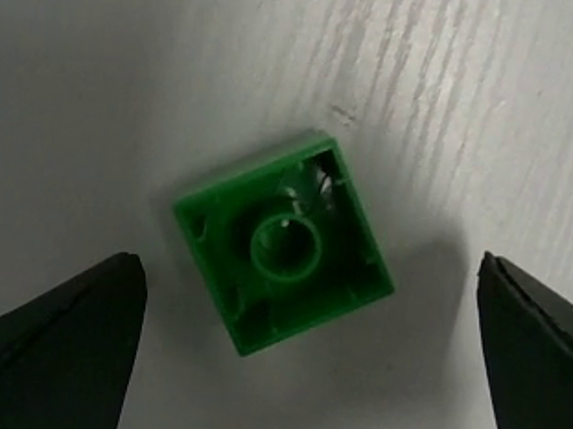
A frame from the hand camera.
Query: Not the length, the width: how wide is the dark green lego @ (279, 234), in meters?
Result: roughly 0.030 m
